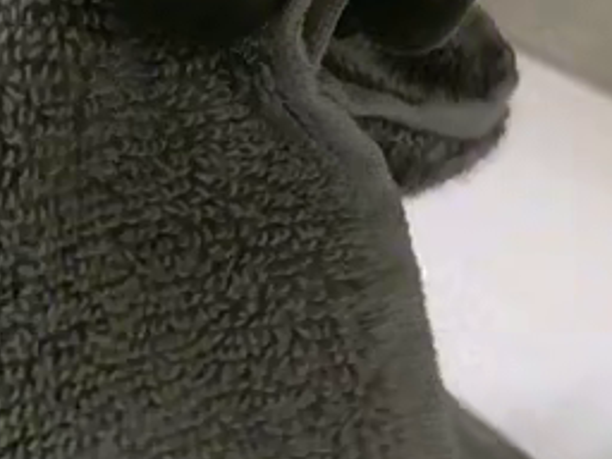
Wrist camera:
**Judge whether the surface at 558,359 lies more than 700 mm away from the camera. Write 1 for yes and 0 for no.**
0

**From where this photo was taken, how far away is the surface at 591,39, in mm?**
684 mm

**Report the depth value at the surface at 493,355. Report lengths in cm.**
35.0 cm

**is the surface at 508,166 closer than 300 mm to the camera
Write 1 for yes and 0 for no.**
0

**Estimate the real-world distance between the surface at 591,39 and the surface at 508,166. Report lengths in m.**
0.227 m

